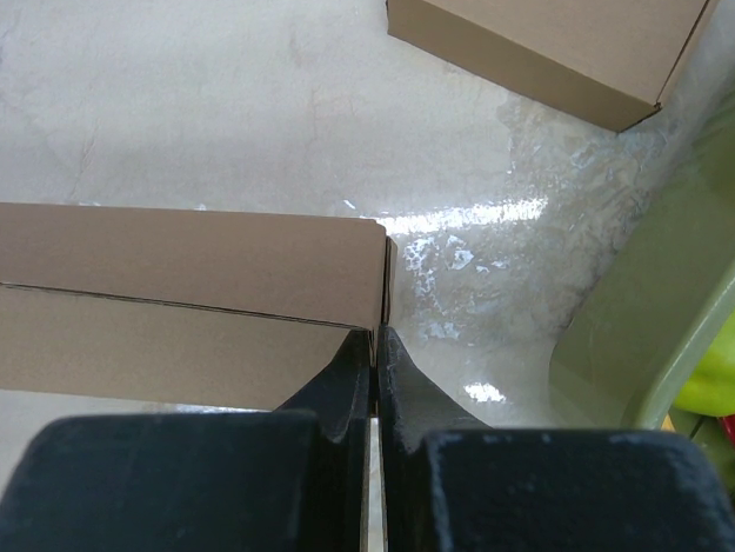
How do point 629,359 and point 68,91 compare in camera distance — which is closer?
point 629,359

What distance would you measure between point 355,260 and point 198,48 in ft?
0.88

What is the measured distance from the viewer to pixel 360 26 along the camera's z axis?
1.078 ft

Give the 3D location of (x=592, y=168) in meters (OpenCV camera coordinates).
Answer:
(0.157, -0.075, 0.318)

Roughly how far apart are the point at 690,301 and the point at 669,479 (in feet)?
0.58

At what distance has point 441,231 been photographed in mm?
327

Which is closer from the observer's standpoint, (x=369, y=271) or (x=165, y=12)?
(x=369, y=271)

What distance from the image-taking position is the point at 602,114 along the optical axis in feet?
0.98

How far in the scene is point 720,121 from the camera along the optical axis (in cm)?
27.3

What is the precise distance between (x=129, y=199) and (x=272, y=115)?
0.401ft

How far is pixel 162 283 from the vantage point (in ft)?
0.51

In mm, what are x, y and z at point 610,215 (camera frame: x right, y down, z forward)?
(170, -42, 318)

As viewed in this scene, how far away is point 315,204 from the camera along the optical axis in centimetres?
33.3

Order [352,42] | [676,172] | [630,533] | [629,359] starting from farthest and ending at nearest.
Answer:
1. [352,42]
2. [676,172]
3. [629,359]
4. [630,533]

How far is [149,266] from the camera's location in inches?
6.33

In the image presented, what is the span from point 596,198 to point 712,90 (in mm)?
108

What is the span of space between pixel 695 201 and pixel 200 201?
311mm

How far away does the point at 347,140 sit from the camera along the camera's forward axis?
0.33 metres

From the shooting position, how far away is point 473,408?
32.8cm

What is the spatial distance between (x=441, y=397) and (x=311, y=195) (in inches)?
10.37

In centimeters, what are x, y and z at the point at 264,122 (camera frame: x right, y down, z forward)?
(-7.4, -11.0, 33.5)

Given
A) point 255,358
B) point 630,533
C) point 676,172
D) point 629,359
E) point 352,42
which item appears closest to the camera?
point 630,533

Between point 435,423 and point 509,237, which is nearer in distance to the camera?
point 435,423
